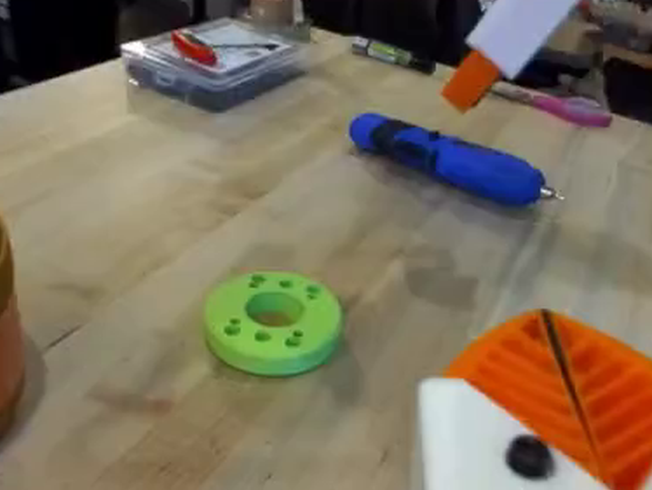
The blue screwdriver: how wide?
Options: 1.6 inches | 2.5 inches | 4.0 inches
Answer:
1.6 inches
Measured side to side, is the green disc larger than 2 inches?
Options: Yes | No
Answer:
Yes
how long is the blue screwdriver
Options: 4.3 inches | 8.7 inches
Answer:
8.7 inches
depth from camera for the blue screwdriver
Options: 23.2 inches | 14.0 inches
Answer:
23.2 inches
Estimate how far from the lens the green disc is.
Options: 17.0 inches | 37.5 inches
Answer:
17.0 inches
